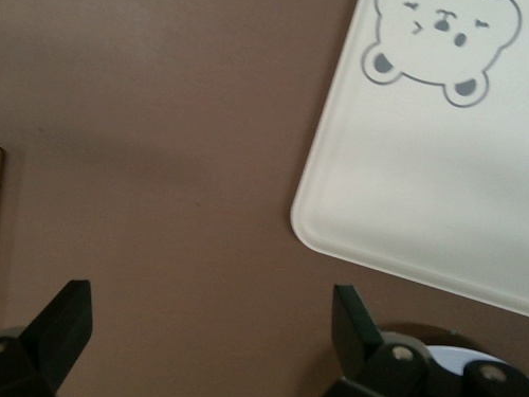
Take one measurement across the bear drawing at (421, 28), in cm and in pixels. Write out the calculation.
Actual span ≈ 10.1 cm
Edge pixels: (377, 17), (500, 50)
Apparent span = √((500 − 377)² + (50 − 17)²) = 127 px
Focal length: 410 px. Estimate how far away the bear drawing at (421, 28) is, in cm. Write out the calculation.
Distance = focal length × actual span / apparent span = 410 × 10.1 / 127 = 32.6 cm
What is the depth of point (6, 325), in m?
0.436
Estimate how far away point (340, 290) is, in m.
0.143
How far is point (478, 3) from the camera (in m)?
0.323
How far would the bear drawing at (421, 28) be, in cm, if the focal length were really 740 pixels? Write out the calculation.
Distance = focal length × actual span / apparent span = 740 × 10.1 / 127 = 58.9 cm
